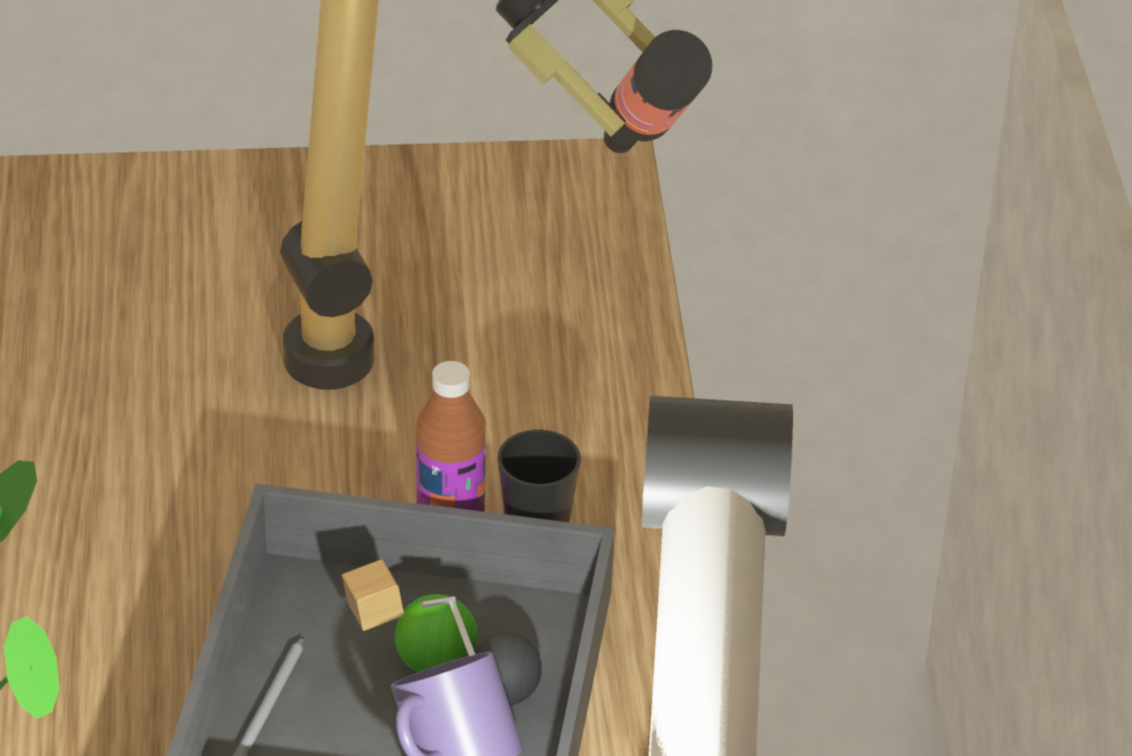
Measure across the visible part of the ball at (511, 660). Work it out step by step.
Actual size: about 5.6 cm
Opposite edges: (493, 633), (533, 692)
Size in pixels = sqrt((533 - 493)^2 + (692 - 633)^2) = 71 px
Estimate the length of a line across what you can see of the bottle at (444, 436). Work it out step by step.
Actual size: about 5.6 cm
Opposite edges: (416, 436), (485, 436)
Size in pixels = 485 - 416 = 69 px
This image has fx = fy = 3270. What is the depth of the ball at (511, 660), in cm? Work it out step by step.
Depth = focal length * actual size / size in pixels = 3270 * 5.6 / 71 = 257.9 cm
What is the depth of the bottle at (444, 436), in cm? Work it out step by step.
Depth = focal length * actual size / size in pixels = 3270 * 5.6 / 69 = 265.4 cm
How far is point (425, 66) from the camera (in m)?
4.580
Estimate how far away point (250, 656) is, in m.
2.658
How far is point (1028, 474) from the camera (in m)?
3.170
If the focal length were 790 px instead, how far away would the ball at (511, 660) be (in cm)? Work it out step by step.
Depth = focal length * actual size / size in pixels = 790 * 5.6 / 71 = 62.3 cm
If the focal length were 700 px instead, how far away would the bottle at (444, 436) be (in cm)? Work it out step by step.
Depth = focal length * actual size / size in pixels = 700 * 5.6 / 69 = 56.8 cm
